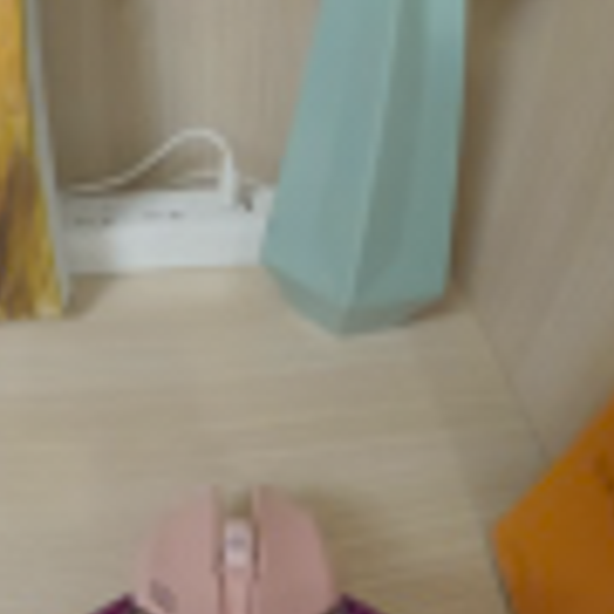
Prompt: How far is pixel (542, 242) from me, looking through this camera? Round it.
Response: About 28 cm.

Prompt: what is the distance from camera to pixel (167, 337) minus the distance to pixel (556, 194)
Round it.
Response: About 4 cm.

Prompt: Looking at this photo, is pixel (23, 535) farther from the camera than pixel (521, 98)? Answer yes or no.
Response: No.

Prompt: Depth estimate for pixel (480, 440), please. Round it.
Response: About 28 cm.

